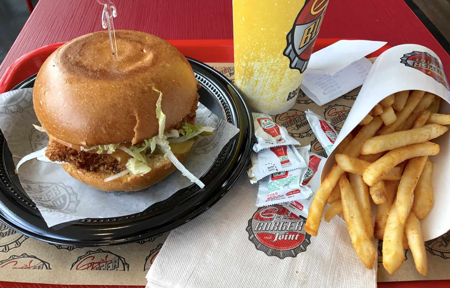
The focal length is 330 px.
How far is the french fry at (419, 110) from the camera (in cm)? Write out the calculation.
Edge pixels: (431, 93), (404, 130)
True size ≈ 3.6 cm
Size in the image = √((431 - 404)² + (130 - 93)²) = 46 px
Distance from the camera = focal length · true size / size in the image = 330 · 3.6 / 46 = 25.8 cm
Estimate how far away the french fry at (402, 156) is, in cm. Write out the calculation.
Edge pixels: (363, 180), (437, 144)
True size ≈ 5.6 cm
Size in the image = √((437 - 363)² + (180 - 144)²) = 82 px
Distance from the camera = focal length · true size / size in the image = 330 · 5.6 / 82 = 22.5 cm
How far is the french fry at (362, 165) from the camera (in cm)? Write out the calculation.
Edge pixels: (336, 161), (401, 175)
True size ≈ 4.6 cm
Size in the image = √((401 - 336)² + (175 - 161)²) = 66 px
Distance from the camera = focal length · true size / size in the image = 330 · 4.6 / 66 = 23.0 cm
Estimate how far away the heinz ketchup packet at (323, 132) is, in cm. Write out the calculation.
Edge pixels: (306, 110), (331, 152)
True size ≈ 4.6 cm
Size in the image = √((331 - 306)² + (152 - 110)²) = 49 px
Distance from the camera = focal length · true size / size in the image = 330 · 4.6 / 49 = 31.0 cm
